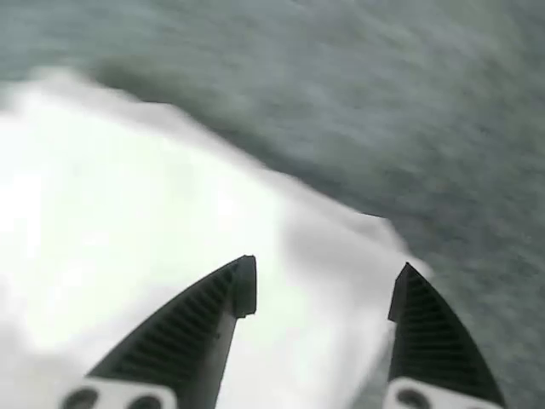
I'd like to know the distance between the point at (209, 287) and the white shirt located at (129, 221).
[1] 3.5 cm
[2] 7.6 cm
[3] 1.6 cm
2

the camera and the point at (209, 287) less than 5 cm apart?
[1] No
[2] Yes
1

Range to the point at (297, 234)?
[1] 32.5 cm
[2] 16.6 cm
2

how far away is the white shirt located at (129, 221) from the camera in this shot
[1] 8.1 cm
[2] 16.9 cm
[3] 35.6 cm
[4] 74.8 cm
2

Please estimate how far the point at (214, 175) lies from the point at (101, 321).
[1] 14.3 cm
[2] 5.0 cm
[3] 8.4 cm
3

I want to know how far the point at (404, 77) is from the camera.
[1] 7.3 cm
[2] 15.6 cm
2

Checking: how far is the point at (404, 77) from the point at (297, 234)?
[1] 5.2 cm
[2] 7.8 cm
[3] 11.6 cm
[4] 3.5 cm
2

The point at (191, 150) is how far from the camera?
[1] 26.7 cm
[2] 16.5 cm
2

